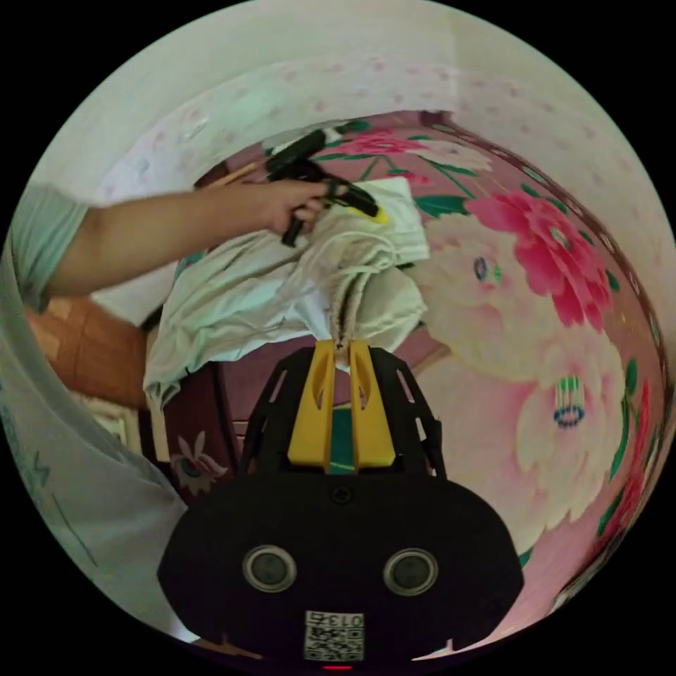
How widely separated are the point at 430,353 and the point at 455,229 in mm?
421

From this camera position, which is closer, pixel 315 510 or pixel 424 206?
pixel 315 510

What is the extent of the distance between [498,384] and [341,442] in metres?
0.338

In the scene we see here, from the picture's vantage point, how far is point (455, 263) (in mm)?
439

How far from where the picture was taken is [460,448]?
0.300 m

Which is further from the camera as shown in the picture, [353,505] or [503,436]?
[503,436]

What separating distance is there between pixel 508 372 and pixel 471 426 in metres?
0.146

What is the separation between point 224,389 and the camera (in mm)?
418

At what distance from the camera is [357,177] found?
26.33 inches

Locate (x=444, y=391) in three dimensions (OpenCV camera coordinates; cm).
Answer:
(20.2, 9.1, 34.5)

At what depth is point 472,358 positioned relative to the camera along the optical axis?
0.355 meters

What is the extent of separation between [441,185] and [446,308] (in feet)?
1.980

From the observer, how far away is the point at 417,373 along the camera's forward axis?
367 mm

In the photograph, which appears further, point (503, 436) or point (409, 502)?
point (503, 436)

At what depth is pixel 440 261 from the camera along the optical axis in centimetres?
44.8

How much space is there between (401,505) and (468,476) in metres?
0.387

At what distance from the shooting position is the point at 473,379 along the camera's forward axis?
1.116ft

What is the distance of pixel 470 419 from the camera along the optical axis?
1.035 ft

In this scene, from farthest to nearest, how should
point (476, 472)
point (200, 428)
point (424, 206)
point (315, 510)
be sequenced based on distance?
point (424, 206) > point (200, 428) > point (476, 472) > point (315, 510)

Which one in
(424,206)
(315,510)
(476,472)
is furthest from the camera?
(424,206)

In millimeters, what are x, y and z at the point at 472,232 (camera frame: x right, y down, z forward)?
(408, -345, 467)

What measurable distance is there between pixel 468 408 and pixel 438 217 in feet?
1.841

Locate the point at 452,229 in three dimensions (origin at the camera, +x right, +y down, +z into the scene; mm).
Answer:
(339, -346, 481)
